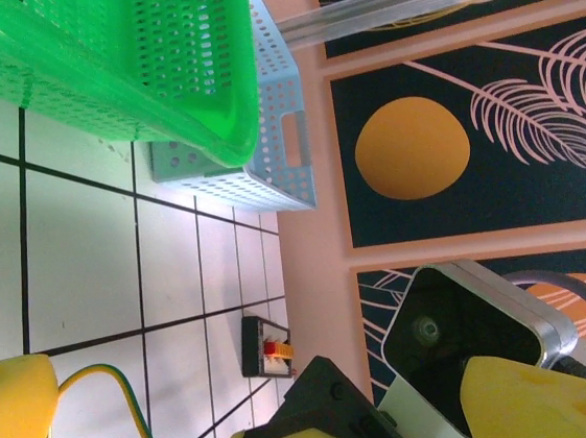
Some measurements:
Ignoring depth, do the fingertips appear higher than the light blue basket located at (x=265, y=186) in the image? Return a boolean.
false

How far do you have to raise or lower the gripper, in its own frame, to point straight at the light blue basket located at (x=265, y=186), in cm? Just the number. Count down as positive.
+5

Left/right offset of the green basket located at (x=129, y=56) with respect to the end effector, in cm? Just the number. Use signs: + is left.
+9

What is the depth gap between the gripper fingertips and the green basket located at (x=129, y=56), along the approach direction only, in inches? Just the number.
10

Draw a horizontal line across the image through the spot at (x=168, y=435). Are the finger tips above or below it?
above

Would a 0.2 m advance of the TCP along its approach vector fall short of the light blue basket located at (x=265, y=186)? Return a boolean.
true

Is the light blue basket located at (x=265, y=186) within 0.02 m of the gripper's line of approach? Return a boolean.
false

